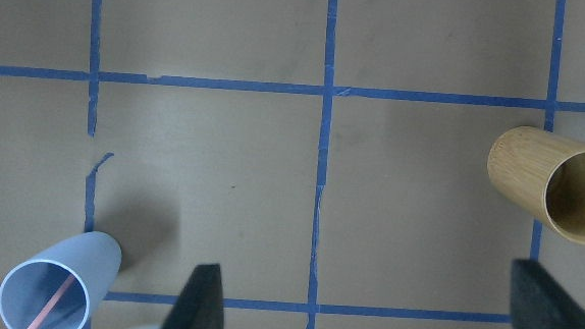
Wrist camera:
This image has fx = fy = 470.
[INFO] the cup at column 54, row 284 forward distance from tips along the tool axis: 299mm
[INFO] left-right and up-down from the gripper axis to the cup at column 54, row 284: Left 289mm, down 162mm
